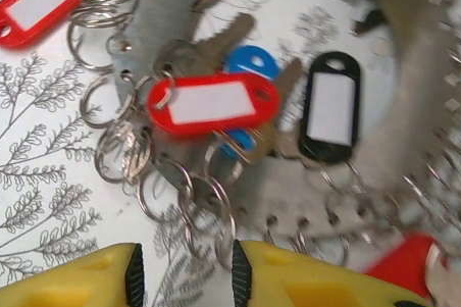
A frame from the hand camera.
**Question:** After turning the printed photo 360 degrees, which side of the loose red-tagged key located at (43, 3) is the black-tagged key located at (333, 98) on, right or left?
**Answer:** Right.

**Question:** If a divider is placed between the blue-headed key located at (251, 62) and the black-tagged key located at (333, 98), on which side of it in the image does the blue-headed key located at (251, 62) end up, right or left?
**Answer:** Left.

**Question:** Panning a tight window horizontally from the loose red-tagged key located at (43, 3) toward the blue-headed key located at (251, 62): is that a pan to the right or left?
**Answer:** Right.

